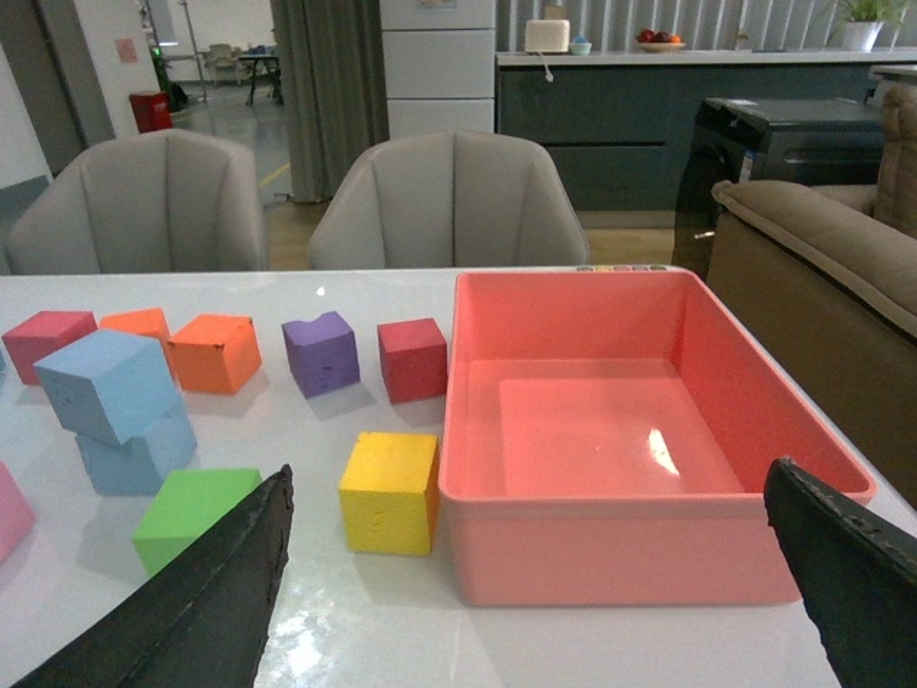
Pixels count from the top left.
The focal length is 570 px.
Prompt: How far forward along the gripper's pointing direction does the pink bin near (631, 538) sit relative to the gripper's fingertips, in cm? Format: JSON
Response: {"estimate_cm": 15.8}

Prompt: Sideways move to line up with the pink bin near (631, 538), please. Report lengths in cm. Format: JSON Count right as positive.
Response: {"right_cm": 9.2}

